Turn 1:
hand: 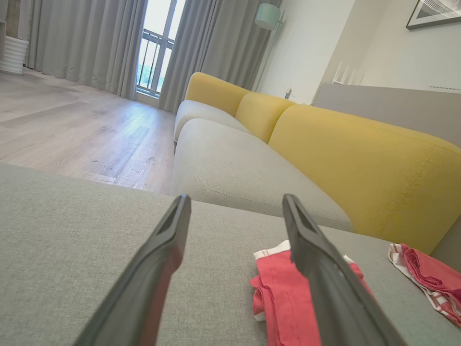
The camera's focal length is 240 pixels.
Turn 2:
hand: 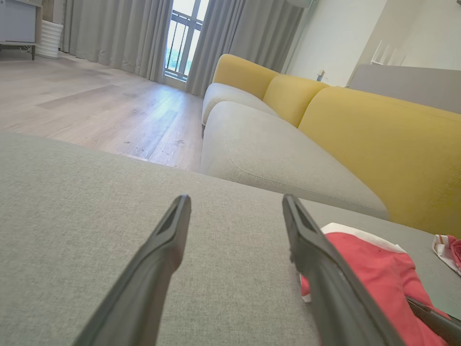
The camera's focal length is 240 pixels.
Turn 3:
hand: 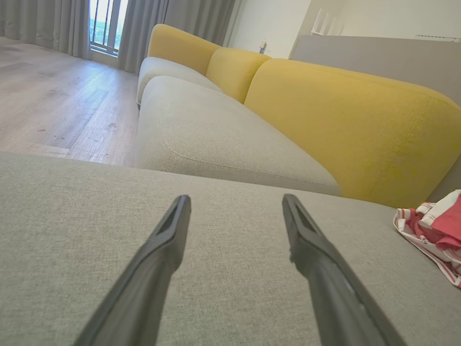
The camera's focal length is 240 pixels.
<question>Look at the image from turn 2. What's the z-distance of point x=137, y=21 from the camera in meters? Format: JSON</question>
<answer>{"answer_m": 3.10}</answer>
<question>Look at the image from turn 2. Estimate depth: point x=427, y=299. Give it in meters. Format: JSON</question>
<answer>{"answer_m": 0.23}</answer>
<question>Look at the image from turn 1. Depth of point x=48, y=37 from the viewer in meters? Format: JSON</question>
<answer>{"answer_m": 2.92}</answer>
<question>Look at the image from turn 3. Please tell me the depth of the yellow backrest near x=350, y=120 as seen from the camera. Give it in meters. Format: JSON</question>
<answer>{"answer_m": 0.77}</answer>
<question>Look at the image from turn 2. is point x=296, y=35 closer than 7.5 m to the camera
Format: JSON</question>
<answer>{"answer": true}</answer>
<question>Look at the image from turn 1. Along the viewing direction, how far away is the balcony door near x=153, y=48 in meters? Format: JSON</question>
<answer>{"answer_m": 3.38}</answer>
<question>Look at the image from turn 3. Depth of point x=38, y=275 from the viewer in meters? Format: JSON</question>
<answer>{"answer_m": 0.14}</answer>
